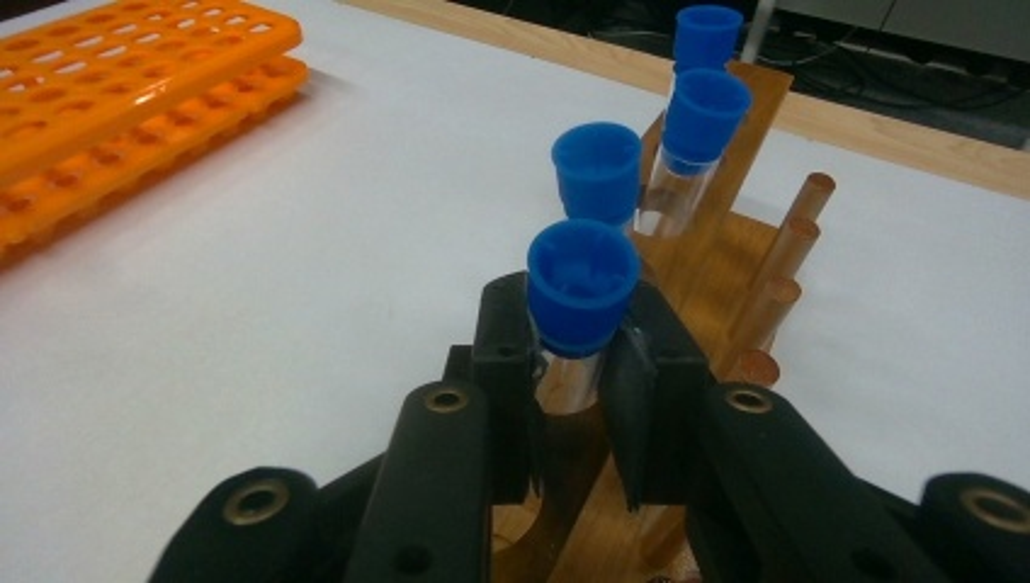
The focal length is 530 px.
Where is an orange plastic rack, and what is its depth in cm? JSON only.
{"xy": [142, 78], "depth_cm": 27.1}
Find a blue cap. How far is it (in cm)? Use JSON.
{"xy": [596, 151], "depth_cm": 8.1}
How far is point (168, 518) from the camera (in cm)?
17.3
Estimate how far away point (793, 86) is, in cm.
159.8
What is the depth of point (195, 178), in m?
0.29
